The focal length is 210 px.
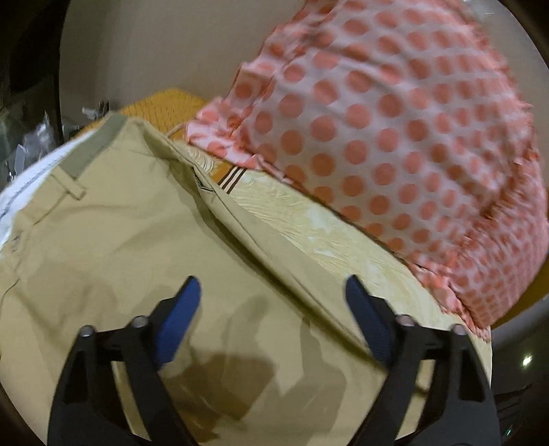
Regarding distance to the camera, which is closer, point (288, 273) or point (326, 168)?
point (288, 273)

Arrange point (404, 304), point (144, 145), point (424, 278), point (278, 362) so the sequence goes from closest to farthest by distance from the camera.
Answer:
1. point (278, 362)
2. point (144, 145)
3. point (404, 304)
4. point (424, 278)

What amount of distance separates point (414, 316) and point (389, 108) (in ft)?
0.909

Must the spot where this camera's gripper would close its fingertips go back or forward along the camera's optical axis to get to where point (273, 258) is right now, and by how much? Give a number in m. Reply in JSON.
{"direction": "forward", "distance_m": 0.025}

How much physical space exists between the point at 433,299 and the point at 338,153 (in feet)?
1.000

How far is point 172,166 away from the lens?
0.183m

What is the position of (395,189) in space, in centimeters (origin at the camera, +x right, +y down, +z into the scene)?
(15.1, -4.4, 22.9)

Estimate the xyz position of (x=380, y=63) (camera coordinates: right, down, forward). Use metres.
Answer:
(0.121, -0.183, 0.162)

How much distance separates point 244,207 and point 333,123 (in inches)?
5.22

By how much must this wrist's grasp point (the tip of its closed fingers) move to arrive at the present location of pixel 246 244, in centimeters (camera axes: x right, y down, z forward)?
(-2.0, -2.1, 2.7)

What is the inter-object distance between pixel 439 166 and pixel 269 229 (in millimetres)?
236

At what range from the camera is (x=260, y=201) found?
228 mm

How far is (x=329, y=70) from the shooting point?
18.0 centimetres

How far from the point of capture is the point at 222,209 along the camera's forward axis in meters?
0.160

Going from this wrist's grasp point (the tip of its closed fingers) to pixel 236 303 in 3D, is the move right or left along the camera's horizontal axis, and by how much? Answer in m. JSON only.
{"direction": "left", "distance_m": 0.027}

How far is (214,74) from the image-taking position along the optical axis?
0.996 feet

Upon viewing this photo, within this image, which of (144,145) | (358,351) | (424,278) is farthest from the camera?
(424,278)

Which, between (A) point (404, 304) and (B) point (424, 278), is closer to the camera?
(A) point (404, 304)

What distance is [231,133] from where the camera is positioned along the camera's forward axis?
27.1 centimetres

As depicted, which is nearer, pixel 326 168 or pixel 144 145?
pixel 144 145

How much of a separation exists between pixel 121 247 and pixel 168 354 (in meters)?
0.091

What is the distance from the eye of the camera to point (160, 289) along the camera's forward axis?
12.2 centimetres

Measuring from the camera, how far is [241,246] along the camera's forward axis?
17.0 cm

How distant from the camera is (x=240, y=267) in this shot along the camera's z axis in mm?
160

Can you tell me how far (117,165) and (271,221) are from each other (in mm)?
168

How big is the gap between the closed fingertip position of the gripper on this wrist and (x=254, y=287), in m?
0.032

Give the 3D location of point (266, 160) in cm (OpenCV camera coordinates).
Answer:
(-1.0, -8.3, 26.0)
